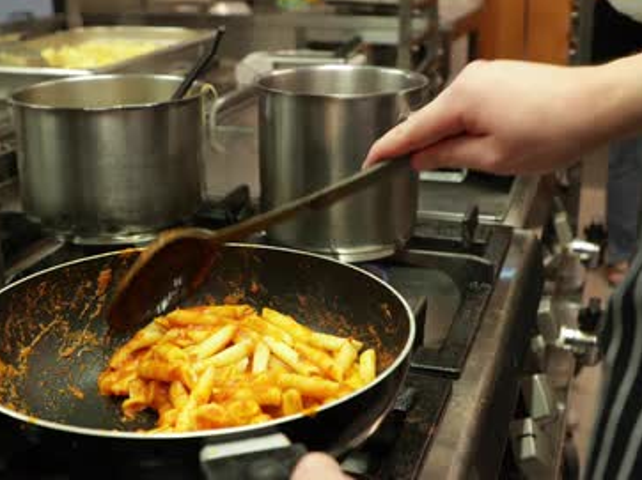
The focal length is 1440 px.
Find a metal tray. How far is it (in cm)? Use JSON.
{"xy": [13, 78], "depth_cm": 169.2}
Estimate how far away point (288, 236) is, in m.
1.236
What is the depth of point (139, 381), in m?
1.033
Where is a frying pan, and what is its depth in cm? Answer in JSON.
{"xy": [77, 344], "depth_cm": 112.2}
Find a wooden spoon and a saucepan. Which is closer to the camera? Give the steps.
Wooden spoon: at (203, 248), depth ≈ 105.4 cm
Saucepan: at (109, 154), depth ≈ 119.4 cm
Compare the depths: 105.4 < 119.4
Closer: wooden spoon
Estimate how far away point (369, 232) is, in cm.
121.7
